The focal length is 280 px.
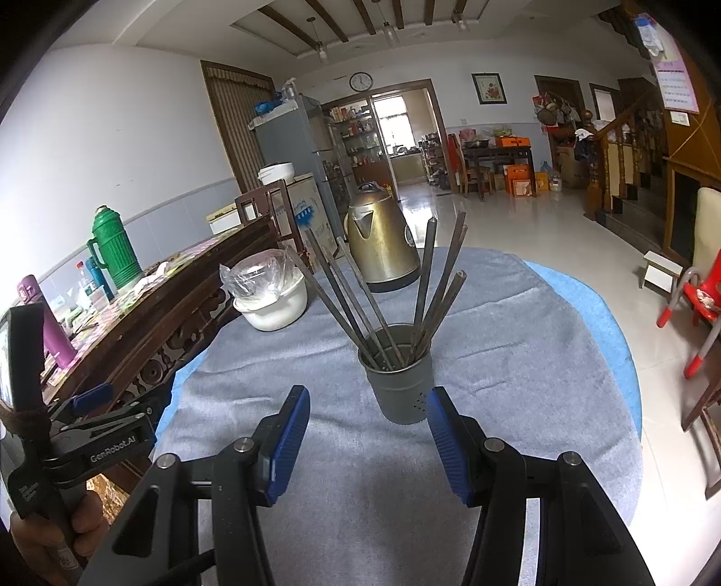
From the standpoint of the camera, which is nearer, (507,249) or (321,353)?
(321,353)

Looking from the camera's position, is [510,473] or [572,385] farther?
[572,385]

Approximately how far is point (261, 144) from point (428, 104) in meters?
2.864

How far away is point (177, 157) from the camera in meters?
1.474

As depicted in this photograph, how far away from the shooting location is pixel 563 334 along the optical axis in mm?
343

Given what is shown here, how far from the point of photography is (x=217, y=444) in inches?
13.99

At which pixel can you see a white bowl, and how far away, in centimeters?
(275, 307), 55.5 centimeters

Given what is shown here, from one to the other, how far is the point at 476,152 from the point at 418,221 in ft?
5.133

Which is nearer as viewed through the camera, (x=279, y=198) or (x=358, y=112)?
(x=279, y=198)

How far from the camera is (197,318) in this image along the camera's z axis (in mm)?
631

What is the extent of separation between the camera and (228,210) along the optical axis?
1614mm

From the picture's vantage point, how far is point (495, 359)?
1.183 ft

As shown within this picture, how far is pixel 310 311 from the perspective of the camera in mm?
624

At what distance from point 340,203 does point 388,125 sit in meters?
2.222

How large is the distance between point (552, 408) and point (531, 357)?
0.093 meters

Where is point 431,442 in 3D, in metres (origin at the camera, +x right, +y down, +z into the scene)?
(0.075, 0.141, 0.287)

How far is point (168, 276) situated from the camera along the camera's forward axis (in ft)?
1.862

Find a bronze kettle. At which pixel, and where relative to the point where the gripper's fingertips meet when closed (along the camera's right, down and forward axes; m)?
(383, 246), offset (0.038, -0.185, 0.431)

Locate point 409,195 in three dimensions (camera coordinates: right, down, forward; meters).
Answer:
(0.766, -2.086, 4.370)

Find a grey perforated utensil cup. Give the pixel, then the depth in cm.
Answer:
(399, 377), 27.0 cm
